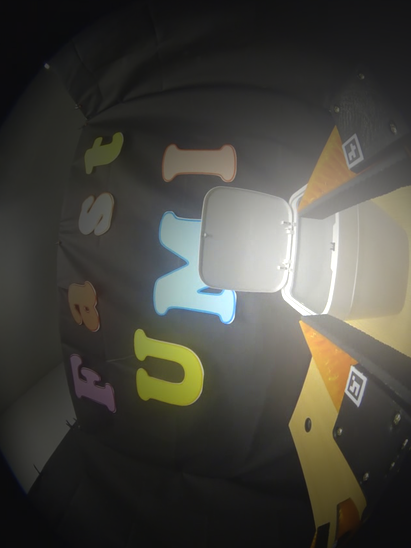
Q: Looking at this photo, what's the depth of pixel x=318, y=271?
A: Depth: 39.2 centimetres.
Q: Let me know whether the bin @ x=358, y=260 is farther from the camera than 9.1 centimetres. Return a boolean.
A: True
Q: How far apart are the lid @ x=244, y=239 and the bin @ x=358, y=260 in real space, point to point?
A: roughly 24.8 centimetres
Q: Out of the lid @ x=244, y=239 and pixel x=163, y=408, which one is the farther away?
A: Pixel x=163, y=408 is the farther one.
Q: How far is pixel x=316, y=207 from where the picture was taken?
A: Depth: 11.6 centimetres.
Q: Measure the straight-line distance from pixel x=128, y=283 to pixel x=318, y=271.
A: Estimated: 68.7 centimetres.
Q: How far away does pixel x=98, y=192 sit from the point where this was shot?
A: 74.0 centimetres or so.
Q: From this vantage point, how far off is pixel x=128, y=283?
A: About 71.7 centimetres.
